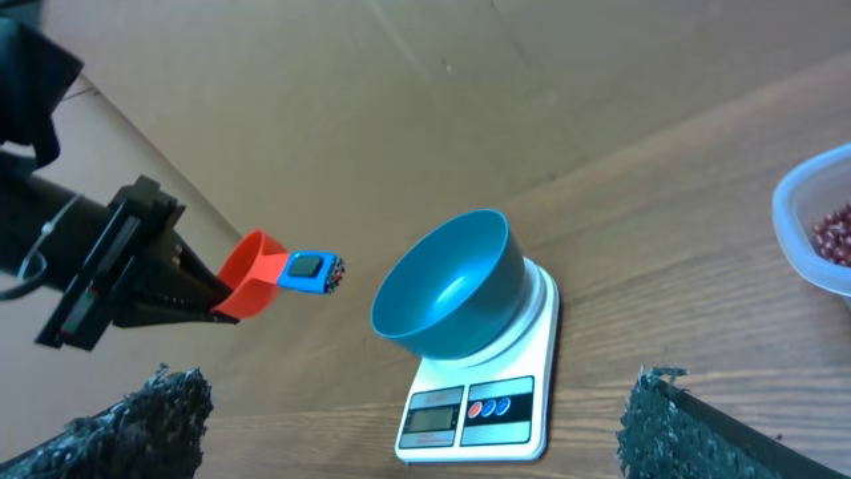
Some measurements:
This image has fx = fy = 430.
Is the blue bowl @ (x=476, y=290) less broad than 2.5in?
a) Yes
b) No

b) No

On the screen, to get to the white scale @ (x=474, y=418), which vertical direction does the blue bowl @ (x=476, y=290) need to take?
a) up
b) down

b) down

